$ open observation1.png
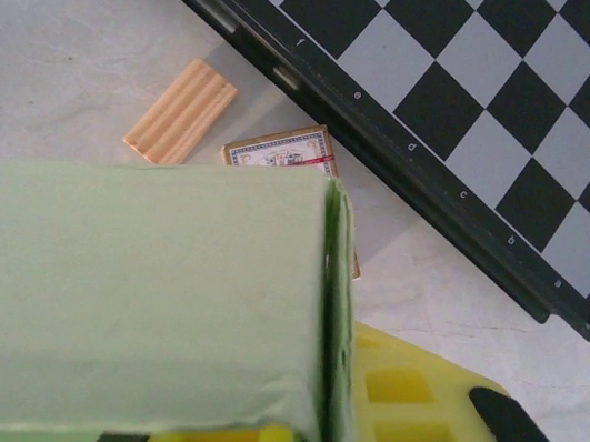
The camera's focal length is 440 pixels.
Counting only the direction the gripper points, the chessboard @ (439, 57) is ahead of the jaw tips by 17.5cm.
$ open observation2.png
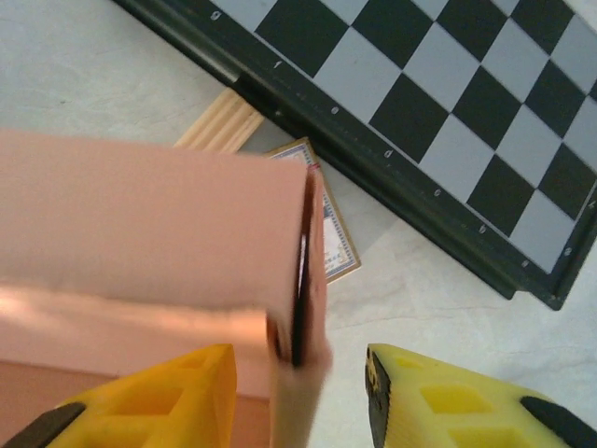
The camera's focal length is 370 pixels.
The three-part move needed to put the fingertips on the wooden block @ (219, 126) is 4.6cm to the left, 3.0cm up and 15.0cm forward.
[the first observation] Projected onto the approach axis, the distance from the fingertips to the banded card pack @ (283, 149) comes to 15.2cm.
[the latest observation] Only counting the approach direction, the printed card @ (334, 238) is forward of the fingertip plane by 13.2cm.
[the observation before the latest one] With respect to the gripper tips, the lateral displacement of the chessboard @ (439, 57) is 6.7cm to the right.
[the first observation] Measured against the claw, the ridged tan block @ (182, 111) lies left.
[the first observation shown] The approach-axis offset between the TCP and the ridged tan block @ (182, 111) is 15.4cm.
